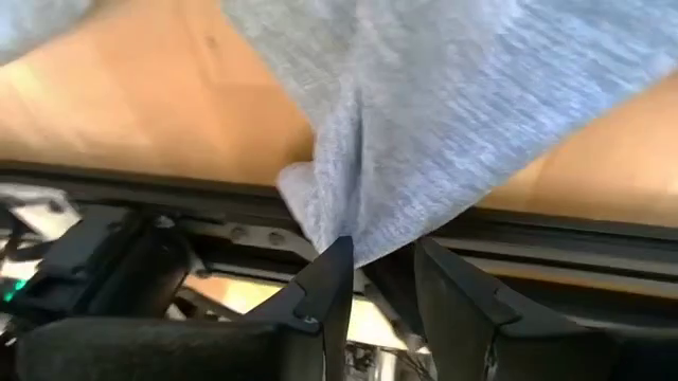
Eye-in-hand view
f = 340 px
Input: Which is closest to the camera between point x=646, y=291 and point x=565, y=20?
(A) point x=646, y=291
(B) point x=565, y=20
Output: B
Input: Which is closest to the camera between point x=619, y=168 and point x=97, y=221?
(A) point x=619, y=168
(B) point x=97, y=221
Output: A
Input: Which is closest to the camera between point x=627, y=273 and point x=349, y=273?
(A) point x=627, y=273
(B) point x=349, y=273
Output: B
